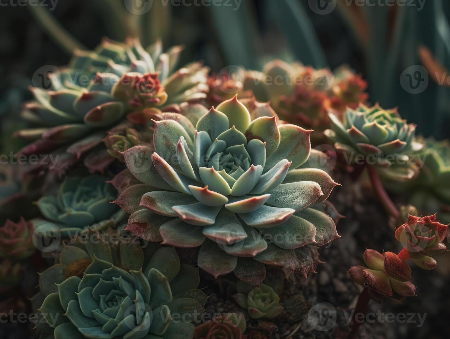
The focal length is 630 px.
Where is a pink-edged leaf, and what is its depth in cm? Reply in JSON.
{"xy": [181, 234], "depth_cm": 34.0}
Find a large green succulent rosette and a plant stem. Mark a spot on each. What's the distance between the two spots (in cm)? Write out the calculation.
Large green succulent rosette: pixel (230, 191), depth ≈ 34.9 cm
Plant stem: pixel (382, 192), depth ≈ 41.7 cm
Offset across the image ≈ 10.2 cm
Depth offset = 41.7 − 34.9 = 6.8 cm
Total distance = √(offset across the image² + depth offset²) = √(10.2² + 6.8²) = 12.3 cm
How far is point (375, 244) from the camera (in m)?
0.447
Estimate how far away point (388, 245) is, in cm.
45.1
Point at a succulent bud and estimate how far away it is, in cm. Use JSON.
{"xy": [384, 276], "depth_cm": 34.9}
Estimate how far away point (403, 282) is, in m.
0.346
